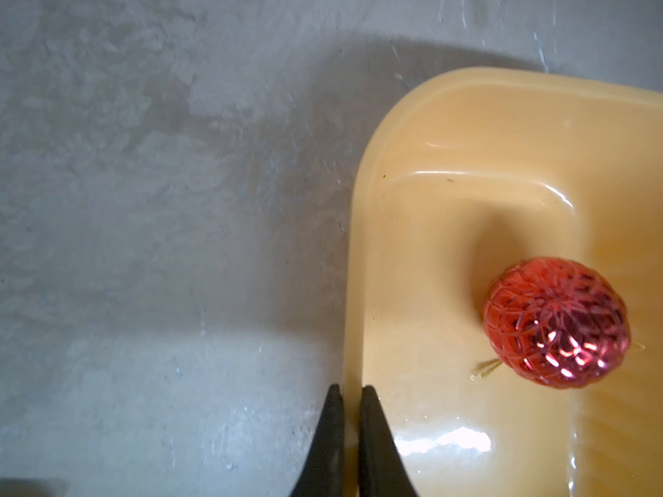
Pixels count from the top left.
The yellow tray at (449, 214) lies at roughly 0.15 m from the camera.
Seen from the camera, the spot at (184, 107) lies at a depth of 0.15 m.
In this image, the depth of the spot at (51, 112) is roughly 0.14 m.
